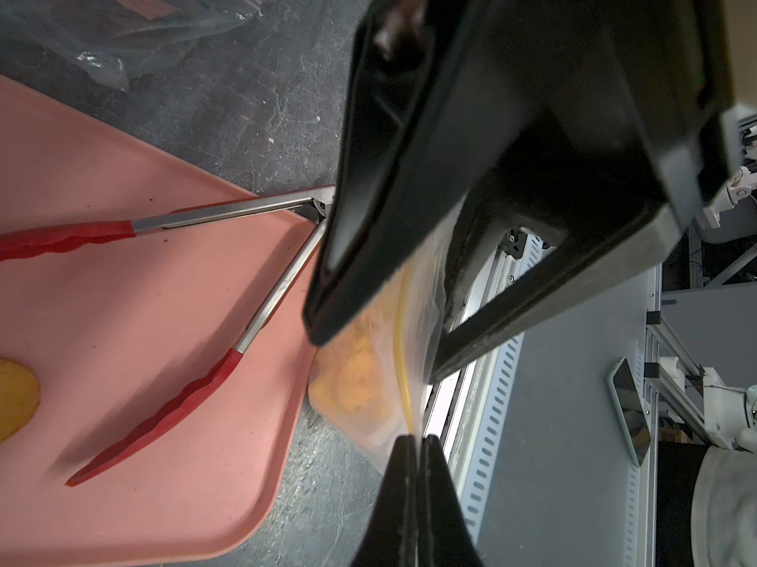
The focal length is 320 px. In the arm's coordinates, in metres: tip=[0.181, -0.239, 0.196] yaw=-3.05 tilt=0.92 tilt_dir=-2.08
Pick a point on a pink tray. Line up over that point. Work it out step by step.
Pink tray: pixel (120, 317)
Going straight down, the gripper lands at: (273, 398)
Offset right in the picture ≈ -0.094 m
Offset up in the picture ≈ 0.050 m
Picture right, in the arm's axes = (cos(yaw), sin(yaw)) = (cos(-3.05), sin(-3.05)) = (-0.996, -0.091)
Picture up, in the arm's axes = (-sin(yaw), cos(yaw)) = (0.091, -0.996)
Move = offset right × picture right + offset up × picture up = -0.094 × (-0.996, -0.091) + 0.050 × (0.091, -0.996) = (0.098, -0.041) m
Goal = tip + move = (0.181, -0.239) + (0.098, -0.041) = (0.279, -0.280) m
Distance to move = √(0.098² + (-0.041)²) = 0.106 m
Already lined up (within 0.02 m)? 0.106 ≥ 0.02, so no
